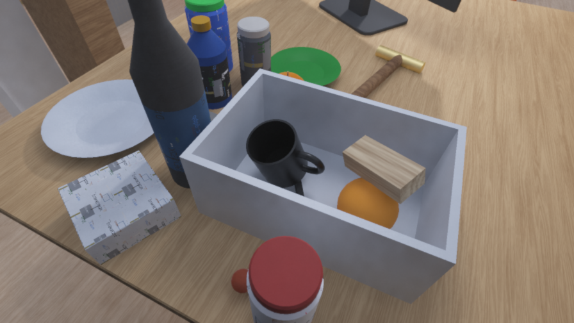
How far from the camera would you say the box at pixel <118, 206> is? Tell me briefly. It's 390 mm away.
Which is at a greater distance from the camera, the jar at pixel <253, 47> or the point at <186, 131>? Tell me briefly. The jar at pixel <253, 47> lies farther out.
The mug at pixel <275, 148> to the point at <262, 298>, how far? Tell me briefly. Estimated: 288 mm.
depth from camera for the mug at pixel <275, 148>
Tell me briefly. That's 488 mm.
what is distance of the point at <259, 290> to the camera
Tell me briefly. The point at <259, 290> sits about 231 mm away.
